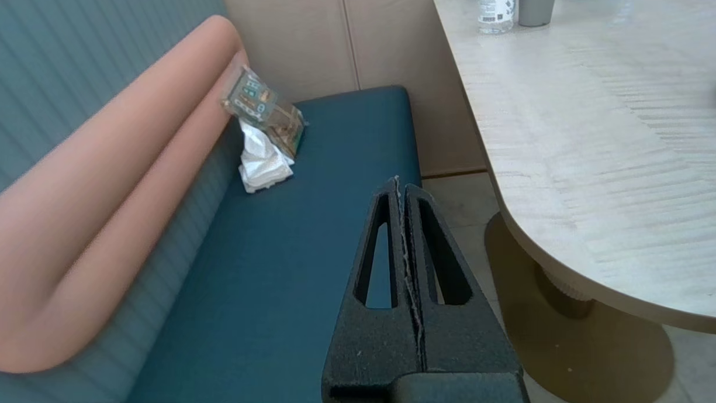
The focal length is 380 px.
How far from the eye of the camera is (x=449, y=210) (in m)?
1.612

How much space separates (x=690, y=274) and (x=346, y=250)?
630 millimetres

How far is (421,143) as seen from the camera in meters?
1.736

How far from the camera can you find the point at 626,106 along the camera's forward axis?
48.9 centimetres

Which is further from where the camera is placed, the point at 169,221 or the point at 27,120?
the point at 169,221

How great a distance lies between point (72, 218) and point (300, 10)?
3.644ft

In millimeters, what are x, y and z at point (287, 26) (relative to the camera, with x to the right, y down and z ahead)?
(-259, -658, 1427)

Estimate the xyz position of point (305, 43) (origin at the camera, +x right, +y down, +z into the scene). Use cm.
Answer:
(-19.7, -61.1, 147.2)

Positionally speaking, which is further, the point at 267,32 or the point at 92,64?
the point at 267,32

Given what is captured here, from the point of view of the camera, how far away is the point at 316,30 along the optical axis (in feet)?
4.708

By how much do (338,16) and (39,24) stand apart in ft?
3.241

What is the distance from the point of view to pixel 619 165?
0.402 m

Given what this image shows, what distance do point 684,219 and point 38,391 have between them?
815 mm

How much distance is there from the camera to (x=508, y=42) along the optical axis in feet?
2.427

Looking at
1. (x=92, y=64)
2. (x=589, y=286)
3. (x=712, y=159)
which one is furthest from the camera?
(x=92, y=64)

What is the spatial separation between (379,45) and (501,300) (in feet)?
3.363

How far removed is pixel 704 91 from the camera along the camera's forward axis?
480 millimetres

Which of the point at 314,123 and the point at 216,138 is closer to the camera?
the point at 216,138

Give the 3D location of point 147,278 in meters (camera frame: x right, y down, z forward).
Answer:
(-0.432, 0.159, 0.783)

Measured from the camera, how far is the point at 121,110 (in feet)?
2.380

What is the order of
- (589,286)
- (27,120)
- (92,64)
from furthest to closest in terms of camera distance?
(92,64), (27,120), (589,286)

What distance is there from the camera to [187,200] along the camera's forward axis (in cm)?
95.2

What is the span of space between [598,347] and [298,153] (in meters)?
1.037
